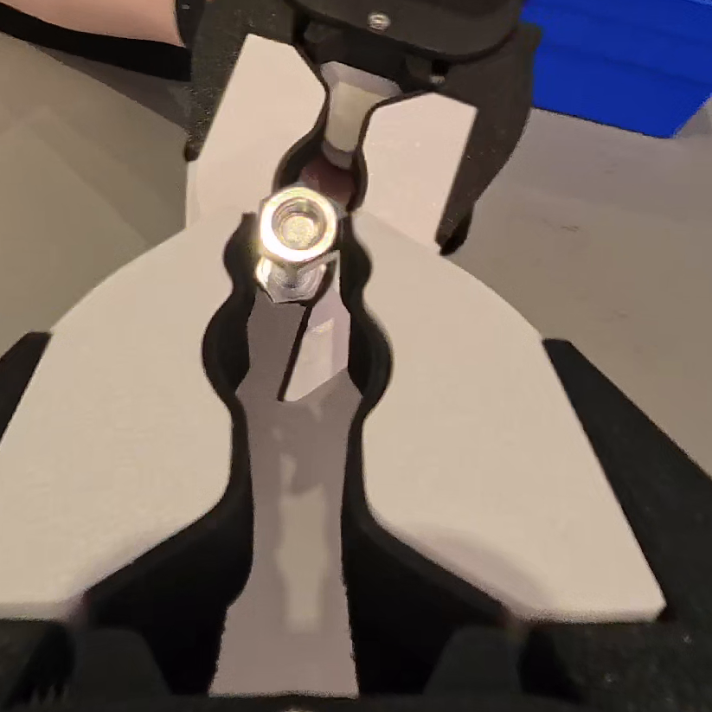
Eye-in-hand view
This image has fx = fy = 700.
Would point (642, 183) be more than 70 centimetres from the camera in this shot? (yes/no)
No
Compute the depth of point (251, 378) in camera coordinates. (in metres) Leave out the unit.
0.319
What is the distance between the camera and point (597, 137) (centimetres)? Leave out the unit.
46.1
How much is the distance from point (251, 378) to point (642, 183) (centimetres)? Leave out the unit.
28.9
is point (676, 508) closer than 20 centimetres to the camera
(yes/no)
Yes
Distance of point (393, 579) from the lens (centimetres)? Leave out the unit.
7.3
